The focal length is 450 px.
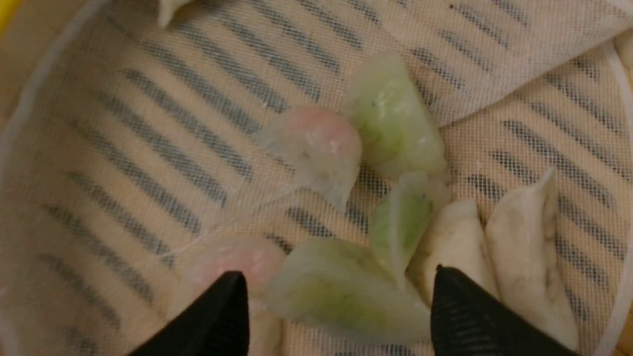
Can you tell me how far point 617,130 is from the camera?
170 mm

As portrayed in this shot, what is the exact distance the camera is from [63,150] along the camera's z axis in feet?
0.527

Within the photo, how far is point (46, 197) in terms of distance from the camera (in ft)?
0.515

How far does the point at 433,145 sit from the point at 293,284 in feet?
0.219

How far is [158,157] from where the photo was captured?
164 millimetres

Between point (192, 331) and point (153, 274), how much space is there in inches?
3.10

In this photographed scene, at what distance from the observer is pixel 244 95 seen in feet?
0.557

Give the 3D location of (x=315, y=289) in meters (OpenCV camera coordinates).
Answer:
(-0.003, 0.032, 0.141)

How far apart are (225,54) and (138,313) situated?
0.325ft

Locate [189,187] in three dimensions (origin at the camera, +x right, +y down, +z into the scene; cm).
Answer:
(-4.9, 0.0, 16.3)

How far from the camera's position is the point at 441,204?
15.8 centimetres

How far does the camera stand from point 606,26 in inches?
6.41

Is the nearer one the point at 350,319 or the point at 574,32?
the point at 350,319

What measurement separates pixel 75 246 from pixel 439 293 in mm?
124

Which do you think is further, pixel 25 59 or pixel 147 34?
pixel 147 34

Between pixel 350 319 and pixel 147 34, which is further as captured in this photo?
pixel 147 34

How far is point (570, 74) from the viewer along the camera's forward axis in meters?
0.174

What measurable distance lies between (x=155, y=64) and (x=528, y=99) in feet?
0.466

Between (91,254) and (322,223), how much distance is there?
8.1 cm

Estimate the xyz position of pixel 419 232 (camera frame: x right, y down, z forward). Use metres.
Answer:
(0.031, 0.016, 0.151)

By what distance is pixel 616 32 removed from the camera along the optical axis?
0.162m
